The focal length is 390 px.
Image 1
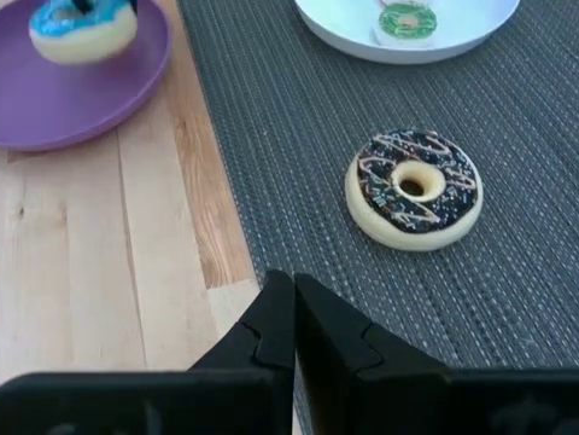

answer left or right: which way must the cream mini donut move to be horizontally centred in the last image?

left

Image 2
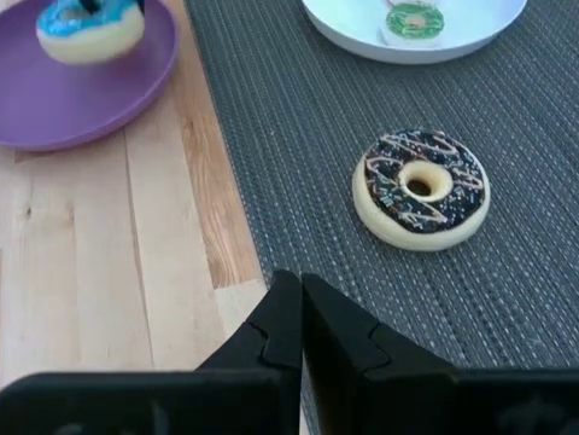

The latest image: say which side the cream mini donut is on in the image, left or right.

right

